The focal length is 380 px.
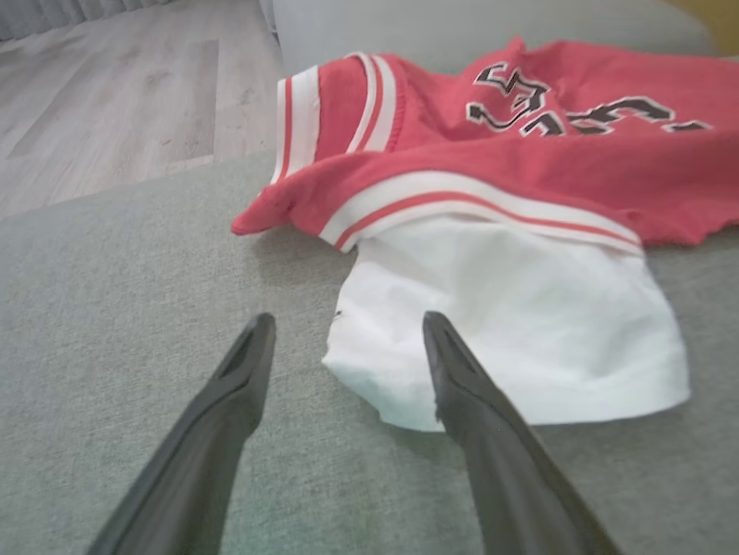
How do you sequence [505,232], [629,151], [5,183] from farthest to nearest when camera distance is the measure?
[5,183] → [629,151] → [505,232]

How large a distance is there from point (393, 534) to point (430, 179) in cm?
11.5

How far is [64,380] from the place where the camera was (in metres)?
0.147

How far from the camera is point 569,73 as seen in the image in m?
0.297

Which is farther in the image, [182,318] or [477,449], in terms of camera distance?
[182,318]

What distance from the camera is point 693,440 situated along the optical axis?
0.115 m

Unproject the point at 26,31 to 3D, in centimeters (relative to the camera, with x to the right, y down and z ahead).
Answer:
(-239.3, -172.8, 243.5)

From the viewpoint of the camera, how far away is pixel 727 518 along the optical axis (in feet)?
0.331

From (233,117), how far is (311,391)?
125.6 centimetres

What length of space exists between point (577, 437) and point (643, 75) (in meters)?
0.290

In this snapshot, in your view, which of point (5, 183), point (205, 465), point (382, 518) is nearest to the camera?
point (205, 465)

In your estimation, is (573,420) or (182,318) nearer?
(573,420)

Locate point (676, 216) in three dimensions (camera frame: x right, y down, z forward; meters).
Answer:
(0.130, -0.026, 0.164)

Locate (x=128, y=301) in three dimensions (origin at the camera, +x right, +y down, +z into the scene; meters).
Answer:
(-0.118, 0.011, 0.176)

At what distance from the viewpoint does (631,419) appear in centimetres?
12.0

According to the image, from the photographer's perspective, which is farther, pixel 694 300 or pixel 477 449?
pixel 694 300

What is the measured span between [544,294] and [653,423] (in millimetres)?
52

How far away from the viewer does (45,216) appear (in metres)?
0.258

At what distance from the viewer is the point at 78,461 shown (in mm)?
123

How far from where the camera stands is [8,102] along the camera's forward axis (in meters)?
1.517

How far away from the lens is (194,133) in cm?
113.4

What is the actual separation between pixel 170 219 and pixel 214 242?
4.8 centimetres

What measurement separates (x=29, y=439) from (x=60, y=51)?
9.268ft
